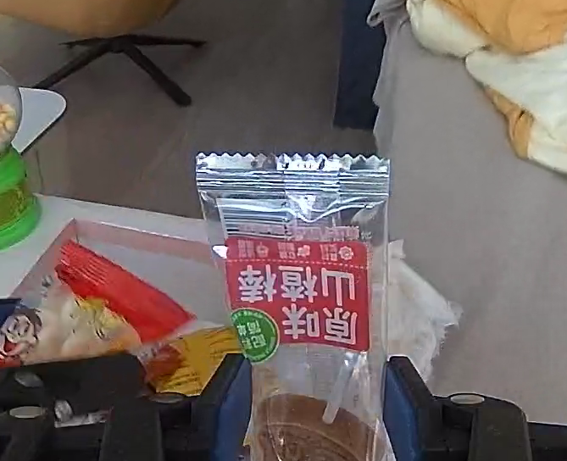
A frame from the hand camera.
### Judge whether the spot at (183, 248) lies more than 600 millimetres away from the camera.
no

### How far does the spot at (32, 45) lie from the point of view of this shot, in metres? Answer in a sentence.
Along the camera's viewing axis, the spot at (32, 45) is 2.21 metres out.

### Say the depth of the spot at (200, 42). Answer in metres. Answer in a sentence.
The range from the camera to the spot at (200, 42) is 2.17 metres.

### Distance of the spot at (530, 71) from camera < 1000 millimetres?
yes

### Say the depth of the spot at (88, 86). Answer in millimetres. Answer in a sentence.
From the viewpoint of this photo, the spot at (88, 86) is 1910 millimetres away.

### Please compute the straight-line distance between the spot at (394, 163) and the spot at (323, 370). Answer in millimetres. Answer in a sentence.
In the real scene, the spot at (394, 163) and the spot at (323, 370) are separated by 671 millimetres, point to point.

